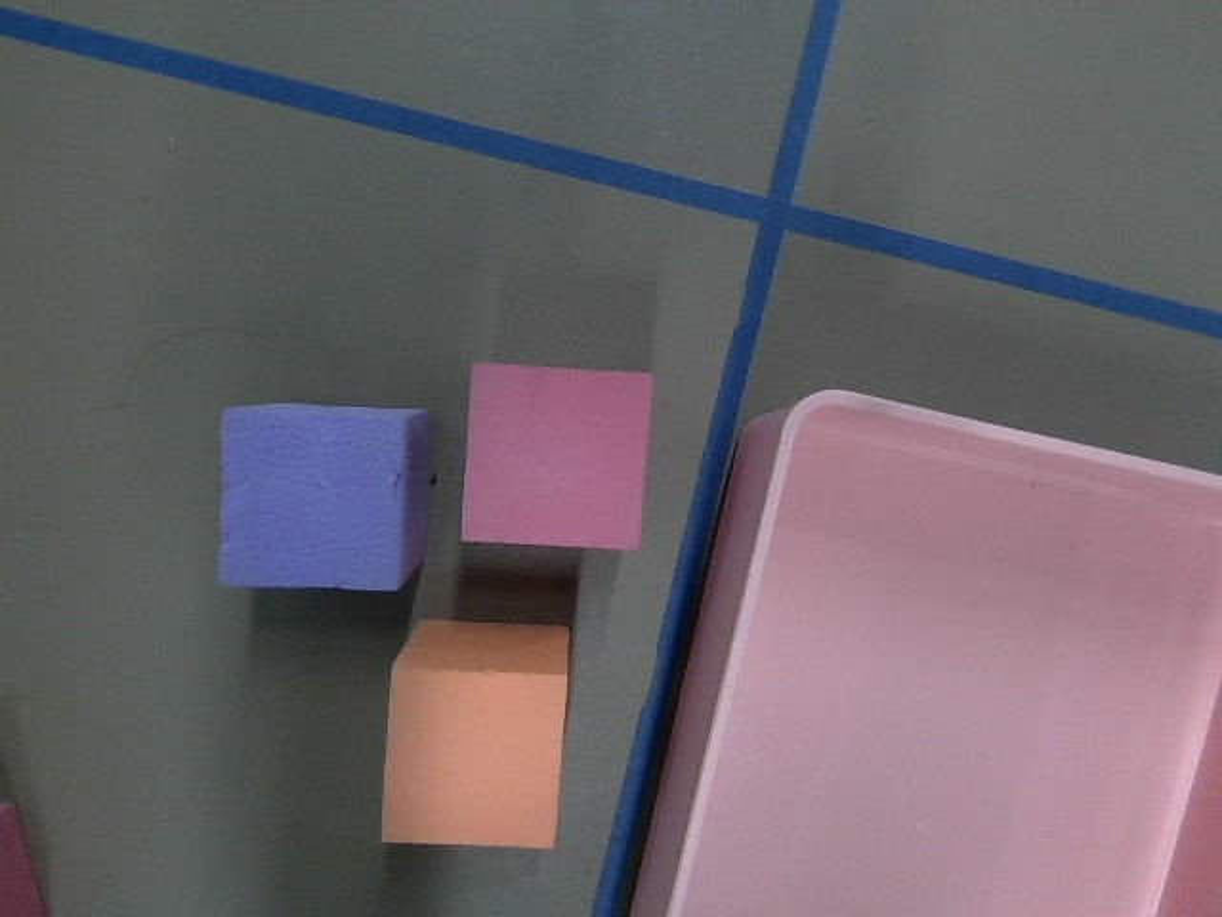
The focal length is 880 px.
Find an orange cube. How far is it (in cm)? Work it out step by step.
Position in the image: (478, 732)
Opposite edges: (470, 845), (481, 623)
Size in pixels = sqrt((481 - 470)^2 + (845 - 623)^2) = 222 px
Real size ≈ 7.9 cm
Depth = focal length * real size / size in pixels = 880 * 7.9 / 222 = 31.3 cm
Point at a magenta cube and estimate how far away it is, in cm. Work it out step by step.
Position in the image: (556, 455)
Opposite edges: (466, 451), (647, 463)
Size in pixels = sqrt((647 - 466)^2 + (463 - 451)^2) = 181 px
Real size ≈ 6.0 cm
Depth = focal length * real size / size in pixels = 880 * 6.0 / 181 = 29.2 cm
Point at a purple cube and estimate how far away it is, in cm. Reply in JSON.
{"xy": [323, 495], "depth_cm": 28.8}
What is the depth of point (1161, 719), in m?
0.374
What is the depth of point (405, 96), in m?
0.337
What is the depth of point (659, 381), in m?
0.352
